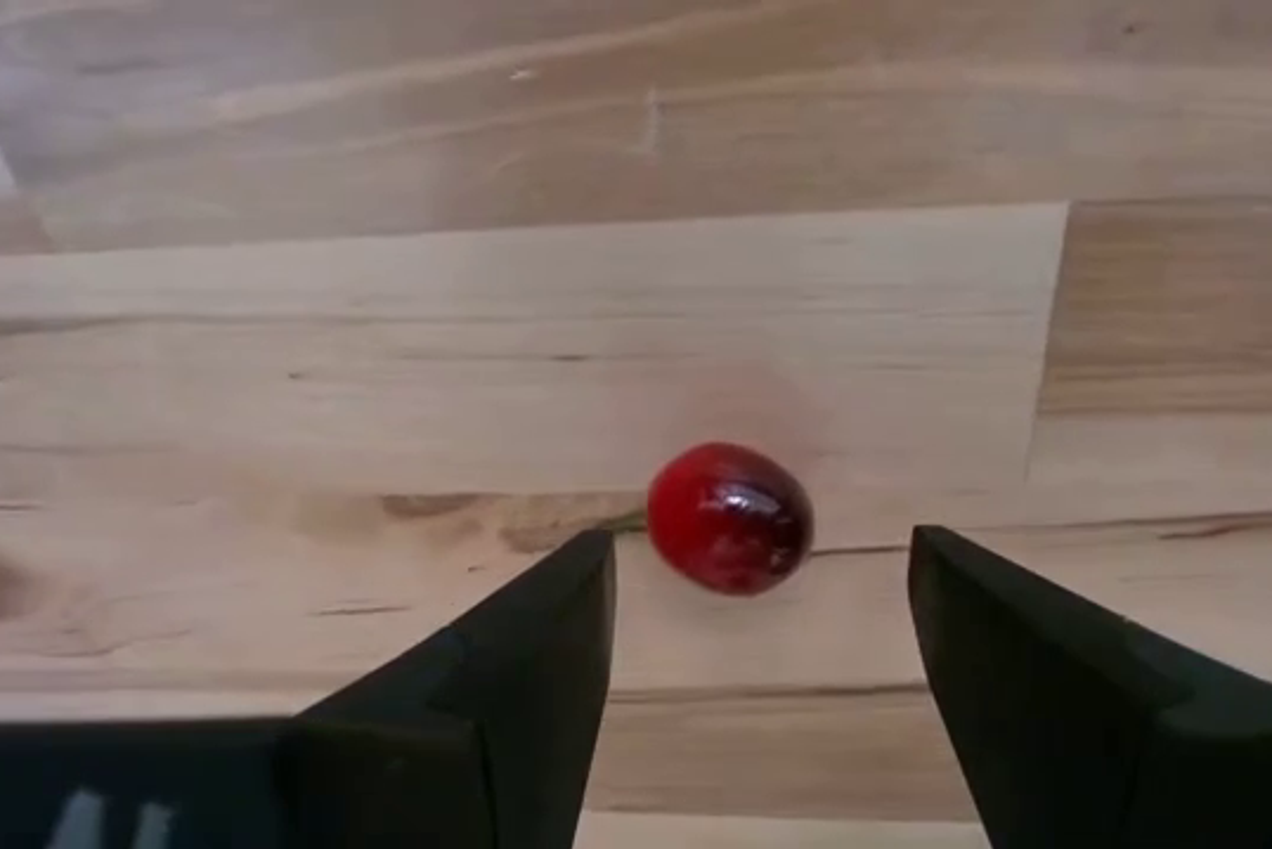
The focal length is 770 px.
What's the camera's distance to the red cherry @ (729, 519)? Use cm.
10.7 cm
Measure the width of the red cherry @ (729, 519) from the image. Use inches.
0.9 in
